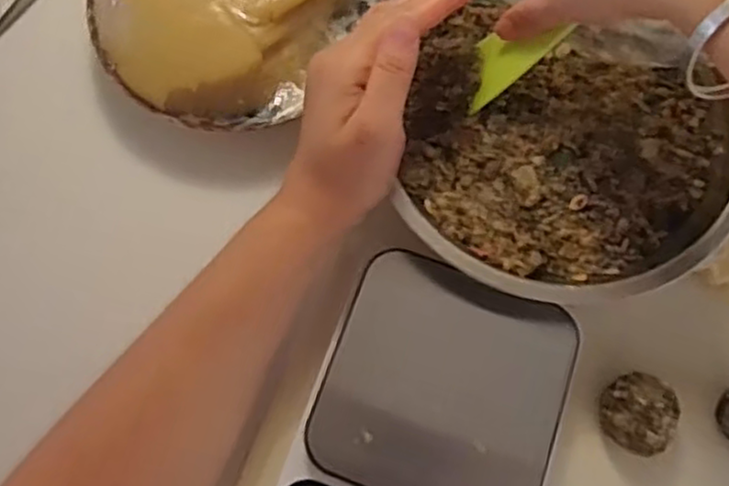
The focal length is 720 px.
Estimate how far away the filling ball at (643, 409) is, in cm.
39.1
